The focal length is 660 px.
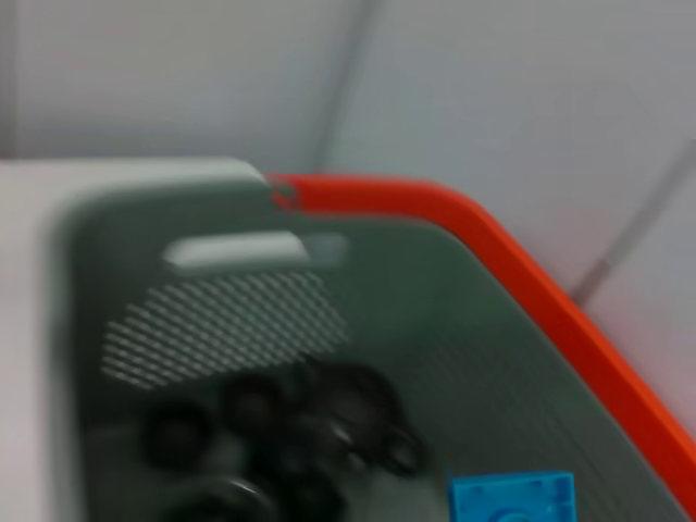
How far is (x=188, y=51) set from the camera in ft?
2.11

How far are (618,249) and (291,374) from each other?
239 mm

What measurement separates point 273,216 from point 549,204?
6.63 inches

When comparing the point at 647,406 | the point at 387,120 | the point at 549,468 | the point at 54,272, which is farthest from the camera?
the point at 387,120

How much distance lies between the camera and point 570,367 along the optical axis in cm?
35.3

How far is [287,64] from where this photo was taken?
69.5 centimetres

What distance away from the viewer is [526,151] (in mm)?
428

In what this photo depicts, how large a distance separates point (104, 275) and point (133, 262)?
0.053 ft

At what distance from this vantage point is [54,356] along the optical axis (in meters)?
0.26

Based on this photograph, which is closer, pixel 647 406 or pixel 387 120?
pixel 647 406

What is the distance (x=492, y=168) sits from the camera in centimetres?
45.8

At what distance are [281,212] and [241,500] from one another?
16.5 cm

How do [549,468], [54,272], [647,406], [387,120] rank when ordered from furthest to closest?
1. [387,120]
2. [549,468]
3. [647,406]
4. [54,272]

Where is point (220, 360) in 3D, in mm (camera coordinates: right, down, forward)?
(-91, 65, 445)

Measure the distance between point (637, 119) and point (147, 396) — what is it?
0.34m

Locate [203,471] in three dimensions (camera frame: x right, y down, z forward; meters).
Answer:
(-0.096, 0.132, 0.423)

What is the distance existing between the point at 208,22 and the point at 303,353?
350 millimetres

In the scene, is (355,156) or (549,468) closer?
(549,468)

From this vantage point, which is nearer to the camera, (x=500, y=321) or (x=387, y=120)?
(x=500, y=321)

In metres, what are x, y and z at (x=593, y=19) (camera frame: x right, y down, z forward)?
(0.143, -0.147, 0.400)

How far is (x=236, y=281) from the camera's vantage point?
15.74 inches

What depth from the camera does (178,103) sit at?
0.68 meters

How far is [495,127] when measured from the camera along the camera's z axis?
18.28 inches
